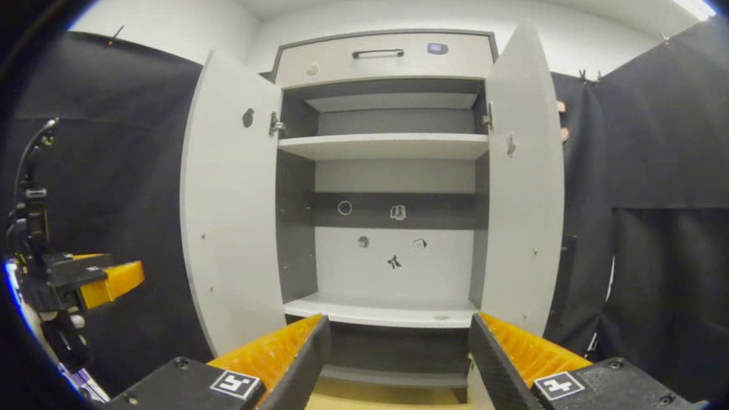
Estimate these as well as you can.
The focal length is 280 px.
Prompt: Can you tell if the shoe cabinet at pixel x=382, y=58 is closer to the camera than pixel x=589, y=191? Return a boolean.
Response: true

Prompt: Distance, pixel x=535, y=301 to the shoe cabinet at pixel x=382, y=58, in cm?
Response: about 59.4 cm

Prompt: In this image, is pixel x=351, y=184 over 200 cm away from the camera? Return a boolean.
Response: false

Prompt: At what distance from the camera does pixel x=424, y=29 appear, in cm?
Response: about 50.0 cm

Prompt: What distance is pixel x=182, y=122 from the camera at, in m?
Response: about 1.033 m

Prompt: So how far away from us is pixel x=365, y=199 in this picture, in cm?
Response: about 88.4 cm

